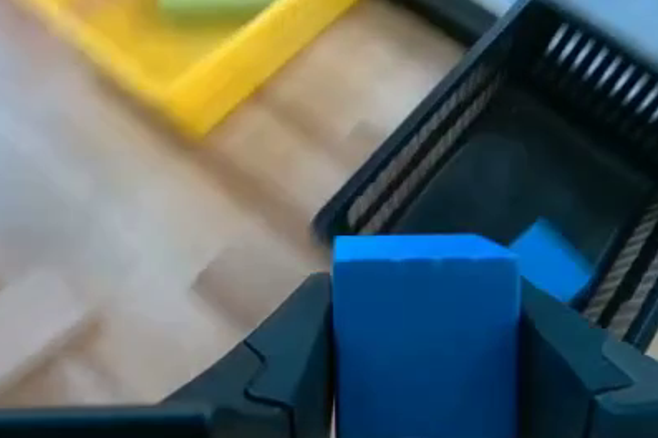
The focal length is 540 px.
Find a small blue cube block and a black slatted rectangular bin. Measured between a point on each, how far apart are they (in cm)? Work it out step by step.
Small blue cube block: at (425, 337), depth ≈ 8.5 cm
Black slatted rectangular bin: at (648, 153), depth ≈ 24.7 cm
Gap across the image ≈ 13.2 cm
Depth gap = 24.7 - 8.5 = 16.2 cm
Total distance = sqrt(gap across the image^2 + depth gap^2) = sqrt(13.2^2 + 16.2^2) = 20.9 cm
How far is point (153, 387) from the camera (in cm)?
21.0
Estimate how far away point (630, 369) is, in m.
0.066
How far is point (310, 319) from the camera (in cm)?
8.3
